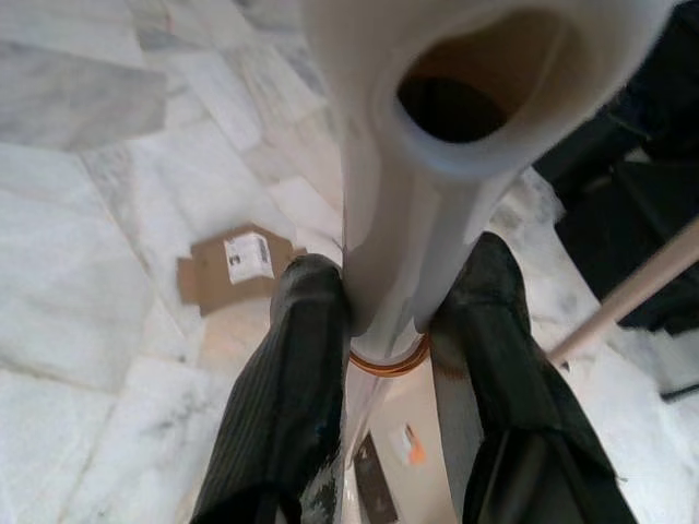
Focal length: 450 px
What's farther from the viewpoint: the surface at (x=175, y=468) or the surface at (x=383, y=316)? Answer in JSON.
Answer: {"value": "surface at (x=175, y=468)"}
Are the camera and the surface at (x=172, y=286) separated by more than 1000 mm? Answer in JSON.
Answer: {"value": false}
Does the surface at (x=145, y=290) fall at a range of less than 500 mm from the camera? Answer in JSON.
Answer: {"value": false}
If I'm looking through this camera, how far away is the surface at (x=365, y=353)? In millimetres, please. Answer in JSON.
Answer: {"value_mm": 101}
Let me know whether the surface at (x=228, y=347) is farther from the camera than 1500 mm. Answer in JSON.
Answer: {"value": false}
depth of the surface at (x=407, y=314)
In millimetres, please. Answer in JSON.
Answer: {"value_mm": 81}
